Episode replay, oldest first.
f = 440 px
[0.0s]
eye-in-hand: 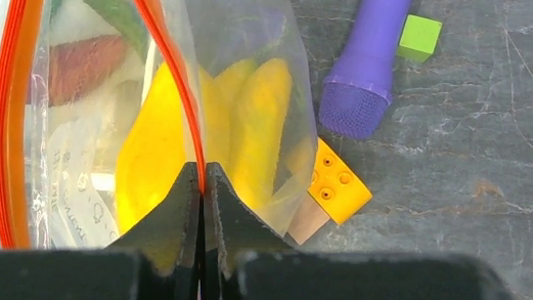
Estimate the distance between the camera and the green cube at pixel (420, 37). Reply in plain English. Depth: 316 millimetres.
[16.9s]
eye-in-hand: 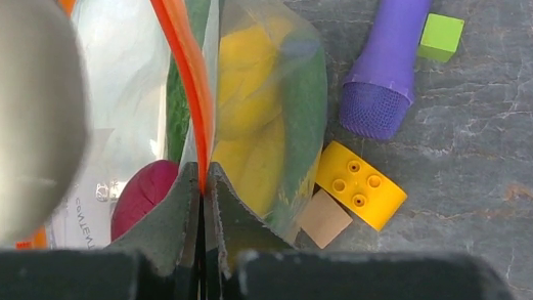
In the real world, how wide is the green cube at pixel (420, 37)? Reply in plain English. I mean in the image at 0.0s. Probably around 24 millimetres.
